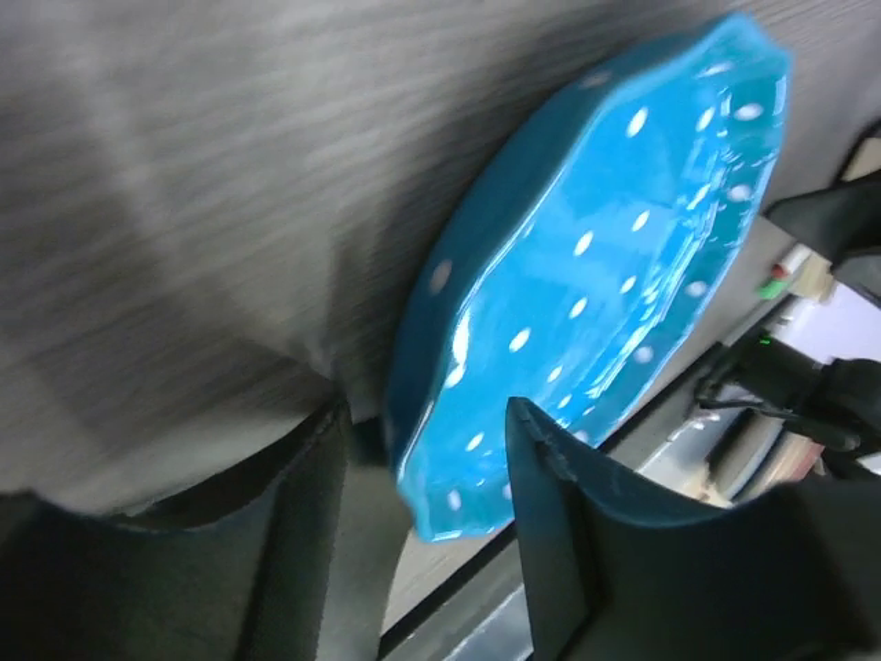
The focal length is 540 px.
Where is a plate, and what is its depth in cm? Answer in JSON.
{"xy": [582, 255], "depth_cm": 18.0}
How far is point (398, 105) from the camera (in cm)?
10.7
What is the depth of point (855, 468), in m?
0.488
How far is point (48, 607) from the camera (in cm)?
3.6
